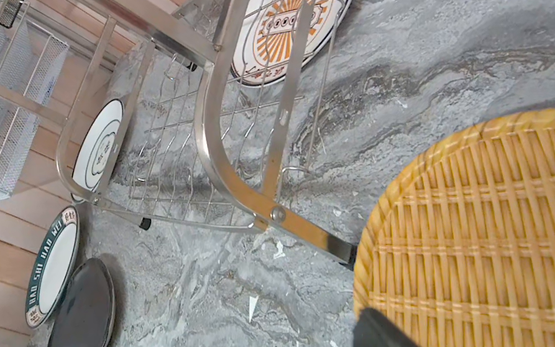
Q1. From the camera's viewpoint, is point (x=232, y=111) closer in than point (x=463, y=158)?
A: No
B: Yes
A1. A

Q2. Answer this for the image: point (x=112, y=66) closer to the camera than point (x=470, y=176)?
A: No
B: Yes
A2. A

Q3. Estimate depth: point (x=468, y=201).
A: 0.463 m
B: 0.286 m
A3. B

